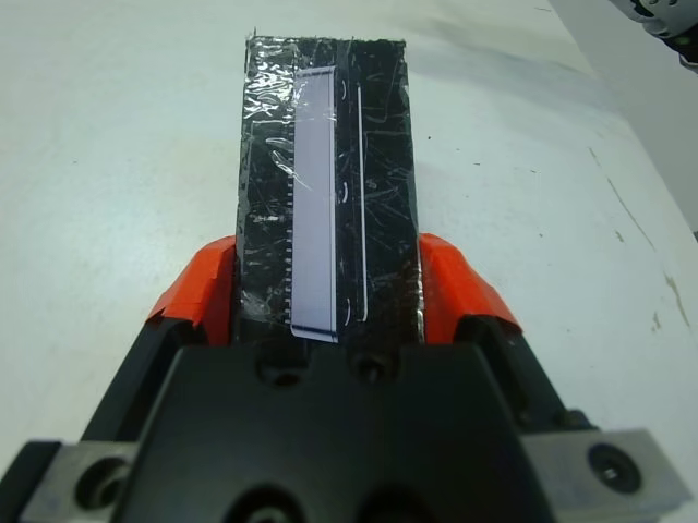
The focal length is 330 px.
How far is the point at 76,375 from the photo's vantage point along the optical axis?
0.10 meters

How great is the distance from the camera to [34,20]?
19.5cm

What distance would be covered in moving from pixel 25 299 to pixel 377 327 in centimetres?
12.0

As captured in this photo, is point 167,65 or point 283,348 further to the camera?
point 167,65

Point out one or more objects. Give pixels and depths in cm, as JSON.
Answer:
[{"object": "lid", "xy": [324, 196], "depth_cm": 11.2}]

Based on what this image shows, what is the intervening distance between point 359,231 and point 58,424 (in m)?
0.11

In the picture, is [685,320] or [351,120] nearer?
[351,120]

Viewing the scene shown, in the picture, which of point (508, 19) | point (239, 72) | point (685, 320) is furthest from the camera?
point (508, 19)

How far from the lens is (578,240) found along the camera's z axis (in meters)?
0.17

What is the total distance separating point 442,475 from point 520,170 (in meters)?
0.20

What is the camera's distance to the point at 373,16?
0.849ft

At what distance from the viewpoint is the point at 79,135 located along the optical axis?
0.15m

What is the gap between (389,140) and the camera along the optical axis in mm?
117

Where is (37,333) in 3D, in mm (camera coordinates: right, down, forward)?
(-95, 20, 106)

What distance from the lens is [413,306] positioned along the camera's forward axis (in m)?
0.10

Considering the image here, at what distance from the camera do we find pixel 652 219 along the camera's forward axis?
0.19 metres

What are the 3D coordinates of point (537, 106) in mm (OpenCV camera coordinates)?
(147, -118, 229)

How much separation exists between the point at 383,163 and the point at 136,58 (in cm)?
17.2
